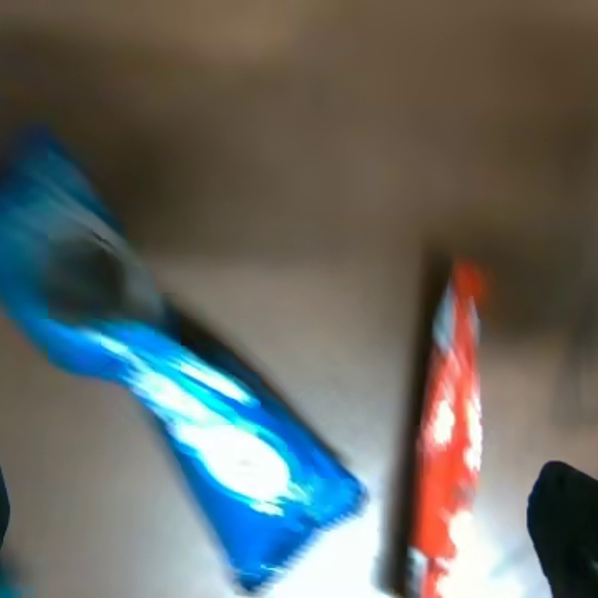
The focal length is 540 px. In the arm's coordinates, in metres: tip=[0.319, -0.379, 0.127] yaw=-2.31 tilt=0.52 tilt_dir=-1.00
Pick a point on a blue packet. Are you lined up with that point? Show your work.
Blue packet: at (160, 382)
Going straight down, the gripper lands at: (221, 408)
Error right in the image: about -0.022 m
Error up in the image: about 0.009 m
Image right, in the arm's axes = (cos(yaw), sin(yaw)) = (cos(-2.31), sin(-2.31)) = (-0.674, -0.739)
Image up, in the arm's axes = (-sin(yaw), cos(yaw)) = (0.739, -0.674)
Move = error right * image right + error up * image up = -0.022 * (-0.674, -0.739) + 0.009 * (0.739, -0.674) = (0.021, 0.010) m
New position = tip + move = (0.319, -0.379) + (0.021, 0.010) = (0.340, -0.369) m
Length of the move = sqrt(0.021^2 + 0.010^2) = 0.023 m
Lined up (within 0.02 m)? 0.023 >= 0.02, so no
